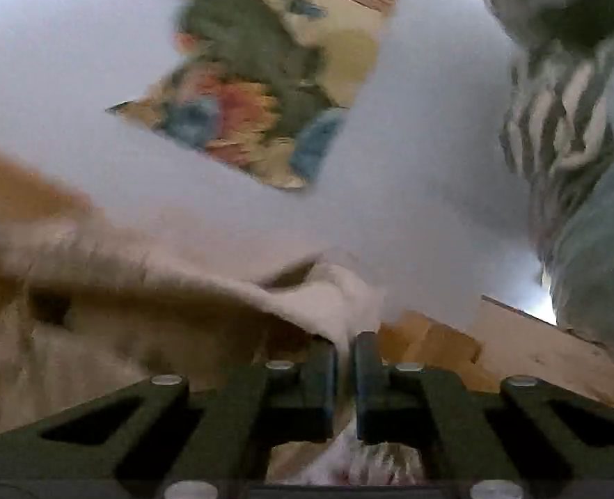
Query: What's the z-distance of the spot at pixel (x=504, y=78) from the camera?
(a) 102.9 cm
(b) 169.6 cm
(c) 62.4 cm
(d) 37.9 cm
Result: c
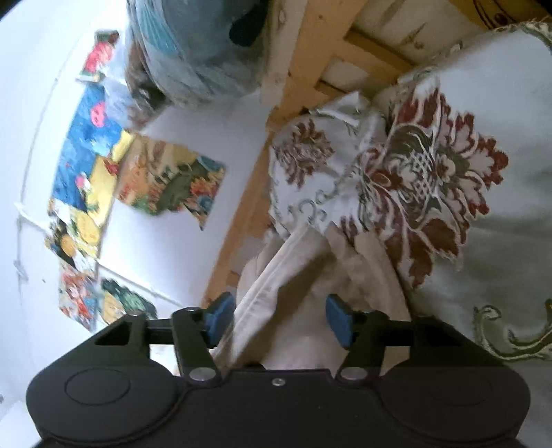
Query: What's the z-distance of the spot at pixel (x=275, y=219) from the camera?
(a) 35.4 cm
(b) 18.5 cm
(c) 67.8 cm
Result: c
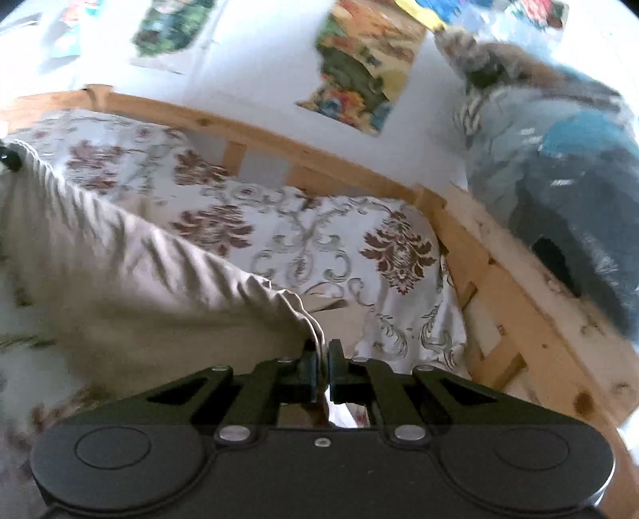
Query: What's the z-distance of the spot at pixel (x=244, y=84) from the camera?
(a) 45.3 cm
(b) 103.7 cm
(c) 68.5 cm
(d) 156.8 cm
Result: c
